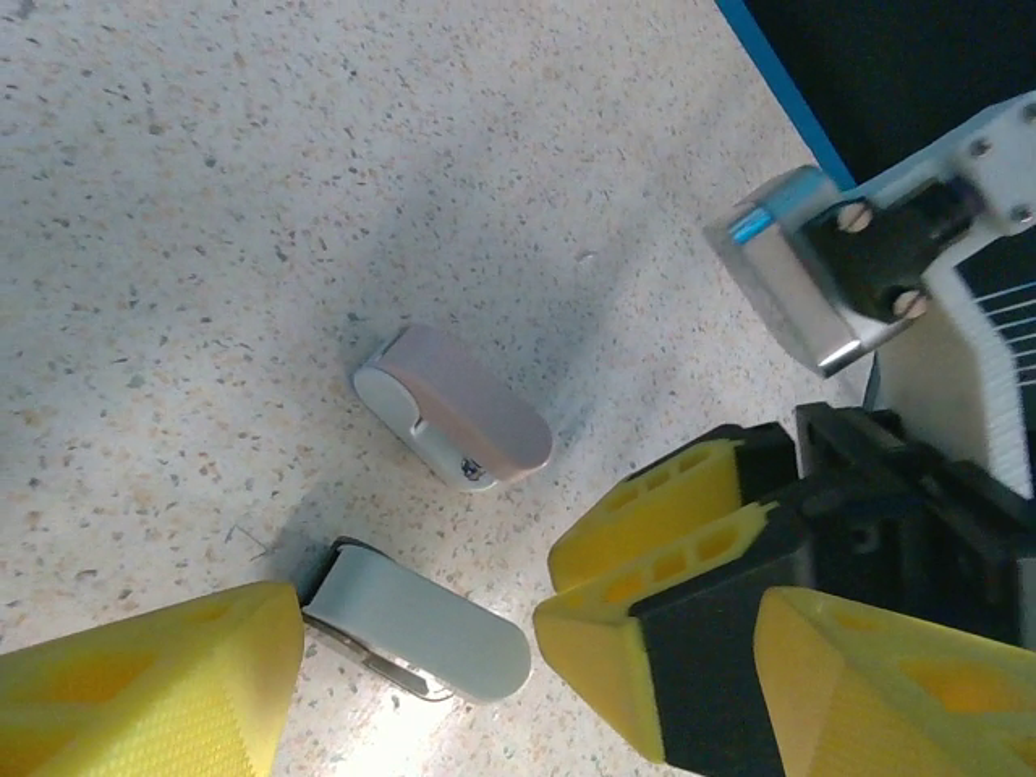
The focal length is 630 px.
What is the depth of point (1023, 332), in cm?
56.7
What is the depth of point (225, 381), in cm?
19.4
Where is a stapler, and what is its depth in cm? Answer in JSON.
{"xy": [424, 628], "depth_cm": 17.4}
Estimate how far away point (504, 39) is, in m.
0.304
